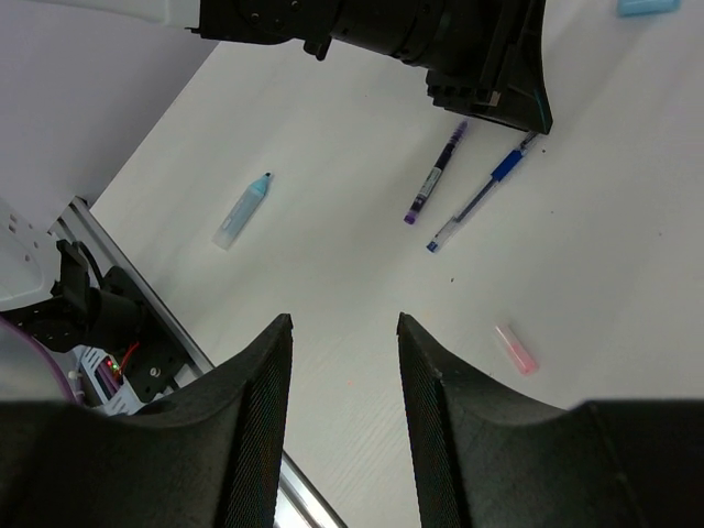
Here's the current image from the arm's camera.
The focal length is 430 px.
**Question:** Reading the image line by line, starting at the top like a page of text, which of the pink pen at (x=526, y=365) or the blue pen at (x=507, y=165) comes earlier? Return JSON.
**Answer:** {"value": "the blue pen"}

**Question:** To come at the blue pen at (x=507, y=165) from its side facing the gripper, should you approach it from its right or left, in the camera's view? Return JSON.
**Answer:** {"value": "left"}

